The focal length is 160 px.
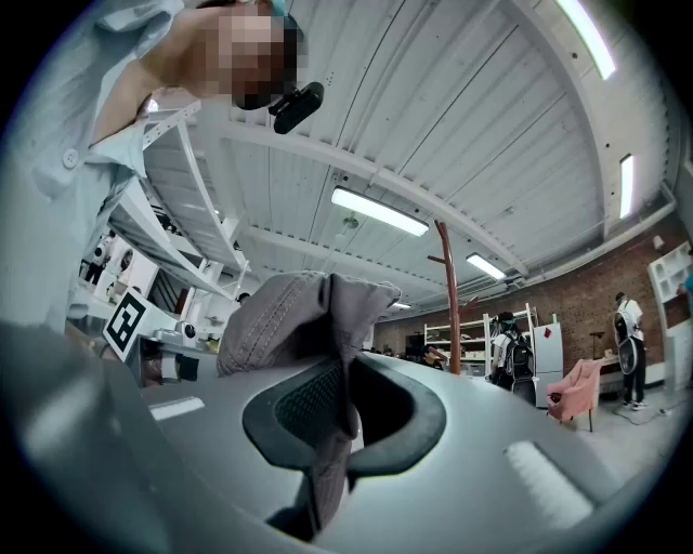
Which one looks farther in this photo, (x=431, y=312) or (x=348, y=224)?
(x=431, y=312)

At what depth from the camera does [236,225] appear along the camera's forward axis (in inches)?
89.54

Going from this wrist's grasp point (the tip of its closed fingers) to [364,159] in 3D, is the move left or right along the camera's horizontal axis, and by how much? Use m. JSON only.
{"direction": "right", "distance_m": 0.173}

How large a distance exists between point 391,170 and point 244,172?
1.896m

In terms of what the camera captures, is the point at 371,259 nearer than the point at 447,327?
Yes

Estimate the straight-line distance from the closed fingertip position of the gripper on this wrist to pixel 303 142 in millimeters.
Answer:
1830

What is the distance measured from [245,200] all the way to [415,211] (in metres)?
2.601

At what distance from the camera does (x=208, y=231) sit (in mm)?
1202

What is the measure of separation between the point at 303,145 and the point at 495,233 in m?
2.901

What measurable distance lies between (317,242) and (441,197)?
2.249 meters

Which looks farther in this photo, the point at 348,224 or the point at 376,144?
the point at 348,224

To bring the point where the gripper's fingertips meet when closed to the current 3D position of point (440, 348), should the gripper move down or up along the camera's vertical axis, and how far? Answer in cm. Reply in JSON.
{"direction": "down", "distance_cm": 210.3}

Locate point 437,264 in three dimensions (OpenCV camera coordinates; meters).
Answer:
(1.882, -0.196, 3.184)

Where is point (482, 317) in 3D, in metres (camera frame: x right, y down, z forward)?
(3.525, 1.153, 3.524)

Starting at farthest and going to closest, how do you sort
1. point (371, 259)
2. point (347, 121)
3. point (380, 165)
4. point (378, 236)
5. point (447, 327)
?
point (447, 327)
point (371, 259)
point (378, 236)
point (380, 165)
point (347, 121)

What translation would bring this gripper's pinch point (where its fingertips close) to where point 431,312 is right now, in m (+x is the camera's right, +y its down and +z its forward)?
(2.733, 1.207, 4.854)

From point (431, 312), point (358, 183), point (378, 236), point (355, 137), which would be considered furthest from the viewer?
point (431, 312)

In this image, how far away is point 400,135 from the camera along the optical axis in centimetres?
123.0

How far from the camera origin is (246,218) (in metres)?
2.549

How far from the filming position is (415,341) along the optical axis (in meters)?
4.761

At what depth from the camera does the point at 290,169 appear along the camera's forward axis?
1734mm

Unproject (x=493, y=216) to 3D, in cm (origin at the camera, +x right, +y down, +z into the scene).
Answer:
(203.2, -80.1, 178.2)

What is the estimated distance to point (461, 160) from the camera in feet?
4.191

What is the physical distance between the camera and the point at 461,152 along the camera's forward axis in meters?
1.200

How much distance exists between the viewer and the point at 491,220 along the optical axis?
6.044ft

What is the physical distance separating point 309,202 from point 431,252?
7.561 ft

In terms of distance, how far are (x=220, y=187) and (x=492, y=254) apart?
14.982 ft
